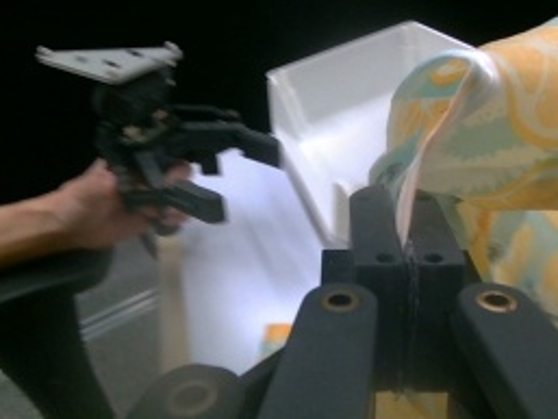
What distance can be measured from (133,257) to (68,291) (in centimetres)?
133.4

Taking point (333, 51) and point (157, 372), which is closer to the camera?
point (333, 51)

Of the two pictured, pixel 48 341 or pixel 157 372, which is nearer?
pixel 48 341

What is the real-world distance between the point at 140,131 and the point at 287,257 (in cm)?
15.8

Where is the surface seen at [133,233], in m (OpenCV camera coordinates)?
(-0.132, 0.022, 0.457)

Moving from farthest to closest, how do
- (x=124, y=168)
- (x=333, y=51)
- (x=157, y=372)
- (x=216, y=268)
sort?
(x=157, y=372)
(x=333, y=51)
(x=216, y=268)
(x=124, y=168)

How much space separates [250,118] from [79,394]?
1.807ft

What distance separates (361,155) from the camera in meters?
0.50

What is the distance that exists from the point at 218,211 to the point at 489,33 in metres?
0.87

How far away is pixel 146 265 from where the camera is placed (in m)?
1.69

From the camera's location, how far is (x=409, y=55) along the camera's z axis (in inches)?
22.03

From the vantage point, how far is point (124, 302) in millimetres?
1576

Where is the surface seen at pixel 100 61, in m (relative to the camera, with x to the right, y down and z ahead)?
(-0.128, -0.108, 0.361)

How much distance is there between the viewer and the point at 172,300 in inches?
17.09

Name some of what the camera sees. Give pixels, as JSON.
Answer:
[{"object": "fabric", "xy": [539, 120]}]

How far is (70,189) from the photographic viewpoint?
440 millimetres

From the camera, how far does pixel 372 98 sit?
58.1 cm

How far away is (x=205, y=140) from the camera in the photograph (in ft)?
1.26
